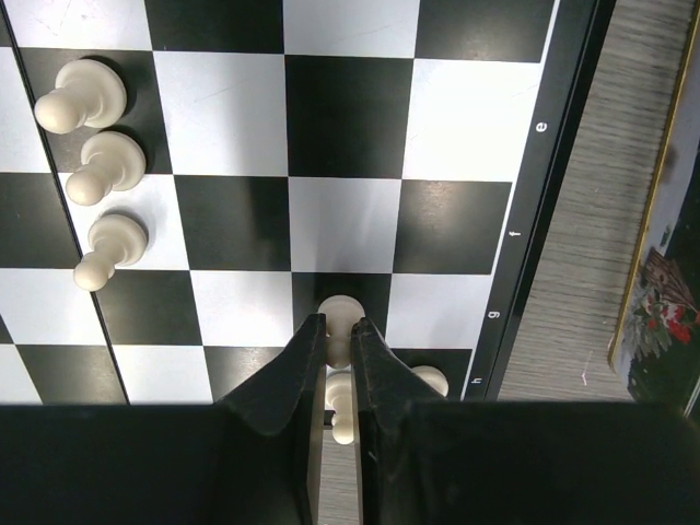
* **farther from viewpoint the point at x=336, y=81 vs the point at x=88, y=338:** point at x=88, y=338
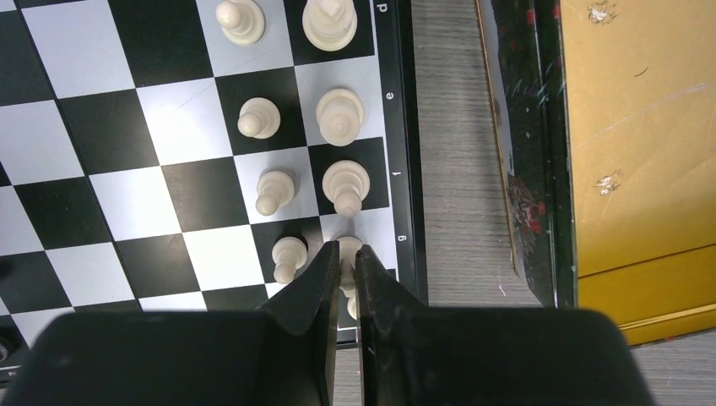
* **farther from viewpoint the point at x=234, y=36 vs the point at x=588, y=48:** point at x=588, y=48
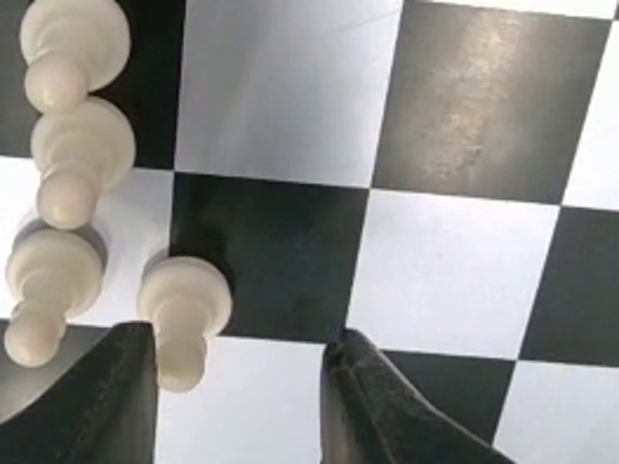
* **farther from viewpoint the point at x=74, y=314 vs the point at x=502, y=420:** point at x=502, y=420
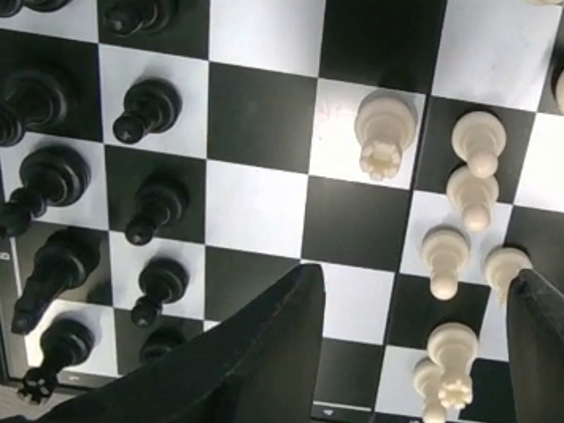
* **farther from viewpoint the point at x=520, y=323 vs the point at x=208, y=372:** point at x=520, y=323
